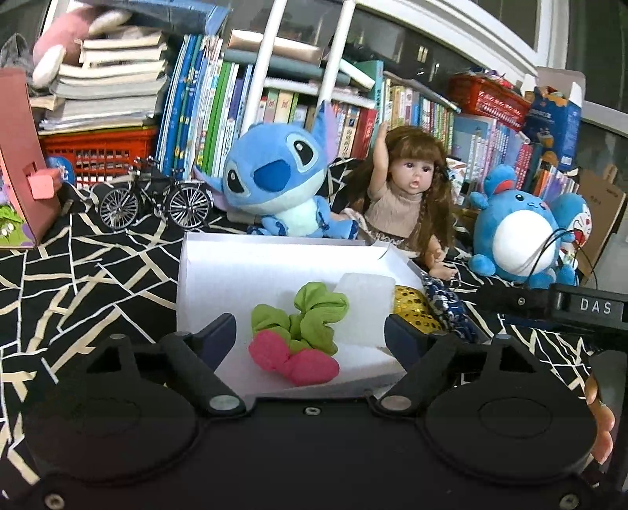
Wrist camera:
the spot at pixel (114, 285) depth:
10 in
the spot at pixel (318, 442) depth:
2 in
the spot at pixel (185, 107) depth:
15 in
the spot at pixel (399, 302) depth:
12 in
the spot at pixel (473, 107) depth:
23 in
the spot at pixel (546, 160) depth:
24 in
